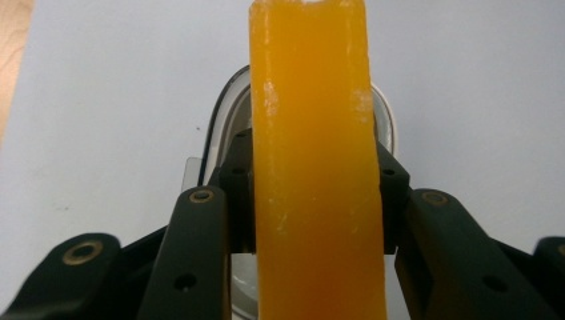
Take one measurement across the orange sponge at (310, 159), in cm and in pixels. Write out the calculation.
Real span: about 3.4 cm
Edges: (254, 162), (378, 157)
Apparent span = sqrt((378 - 254)^2 + (162 - 157)^2) = 124 px
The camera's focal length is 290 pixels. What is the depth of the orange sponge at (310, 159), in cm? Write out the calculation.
Distance = focal length * real span / apparent span = 290 * 3.4 / 124 = 8.0 cm
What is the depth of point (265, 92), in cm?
7.8
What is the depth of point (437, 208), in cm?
7.1
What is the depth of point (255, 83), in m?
0.080
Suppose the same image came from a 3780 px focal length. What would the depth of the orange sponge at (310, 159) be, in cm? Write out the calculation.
Distance = focal length * real span / apparent span = 3780 * 3.4 / 124 = 103.6 cm
